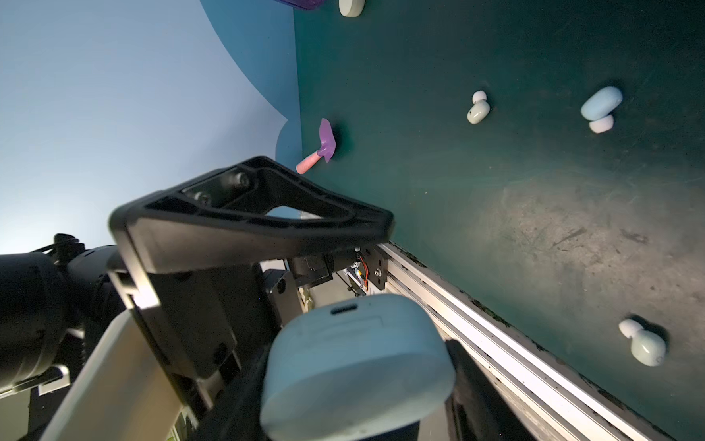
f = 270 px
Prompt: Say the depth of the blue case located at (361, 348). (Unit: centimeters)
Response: Depth: 7.3 centimeters.

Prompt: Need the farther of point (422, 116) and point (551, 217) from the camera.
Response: My answer is point (422, 116).

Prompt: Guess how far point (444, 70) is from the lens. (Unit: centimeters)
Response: I'd say 28.3 centimeters.

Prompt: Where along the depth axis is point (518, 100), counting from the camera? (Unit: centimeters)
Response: Somewhere near 22.9 centimeters.

